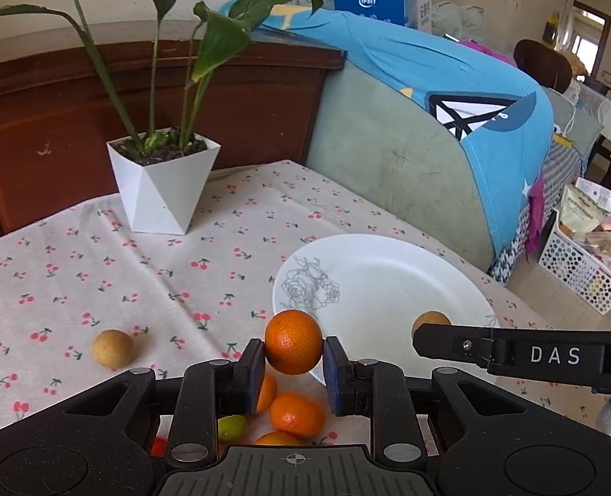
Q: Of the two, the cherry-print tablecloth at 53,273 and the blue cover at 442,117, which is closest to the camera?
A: the cherry-print tablecloth
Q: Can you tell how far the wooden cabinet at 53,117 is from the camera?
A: around 26.3 cm
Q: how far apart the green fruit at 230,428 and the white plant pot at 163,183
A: around 21.1 cm
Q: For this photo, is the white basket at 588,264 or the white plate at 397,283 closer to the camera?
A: the white plate
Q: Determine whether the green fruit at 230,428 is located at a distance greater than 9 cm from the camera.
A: yes
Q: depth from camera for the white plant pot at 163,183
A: around 29.6 cm
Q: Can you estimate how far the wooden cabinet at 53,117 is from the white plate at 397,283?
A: around 36.5 cm
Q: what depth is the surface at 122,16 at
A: around 54.7 cm
